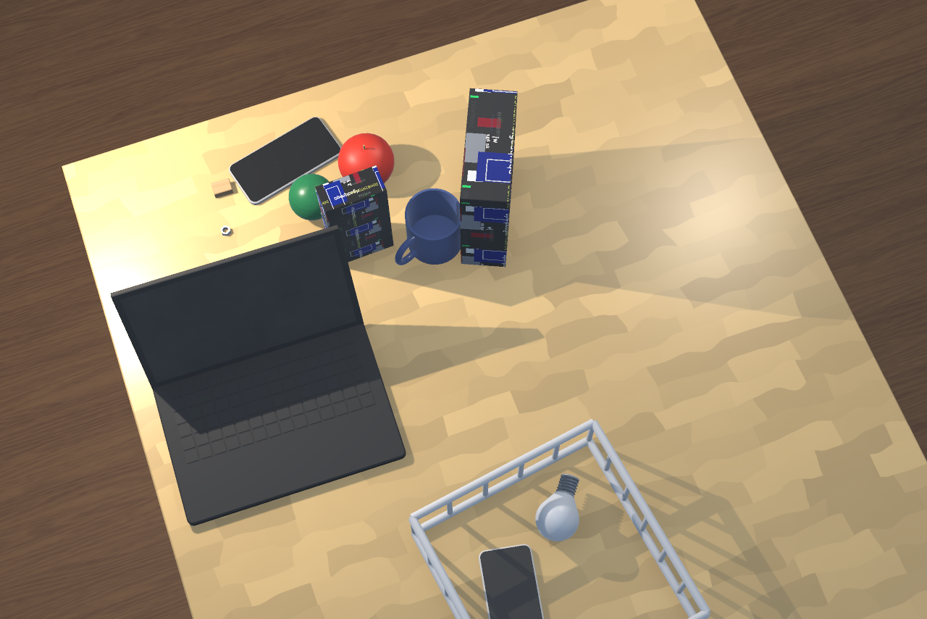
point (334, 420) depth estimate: 190 centimeters.
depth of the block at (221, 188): 203 centimeters.
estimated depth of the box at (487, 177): 182 centimeters.
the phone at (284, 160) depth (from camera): 206 centimeters.
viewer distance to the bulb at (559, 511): 181 centimeters.
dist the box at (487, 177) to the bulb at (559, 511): 44 centimeters.
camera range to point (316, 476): 187 centimeters.
